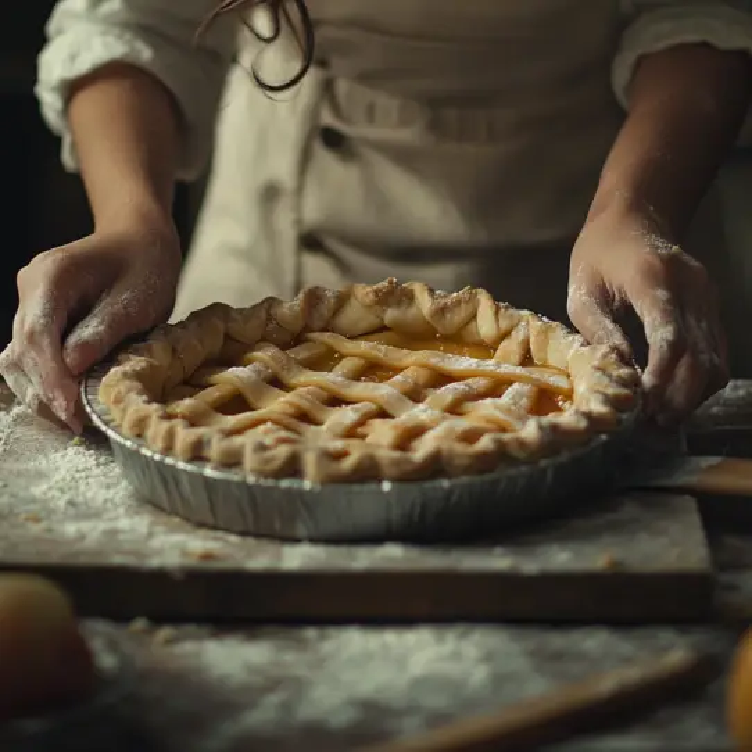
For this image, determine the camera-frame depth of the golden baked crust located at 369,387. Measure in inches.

Roughly 35.3 in.

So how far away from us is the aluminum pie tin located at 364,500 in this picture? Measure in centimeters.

Roughly 80.2 cm.

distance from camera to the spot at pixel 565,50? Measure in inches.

Roughly 45.2 in.

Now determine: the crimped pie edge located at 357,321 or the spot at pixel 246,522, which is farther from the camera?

The crimped pie edge located at 357,321.

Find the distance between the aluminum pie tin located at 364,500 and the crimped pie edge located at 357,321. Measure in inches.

Roughly 7.5 in.

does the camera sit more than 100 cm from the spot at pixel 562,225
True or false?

True.

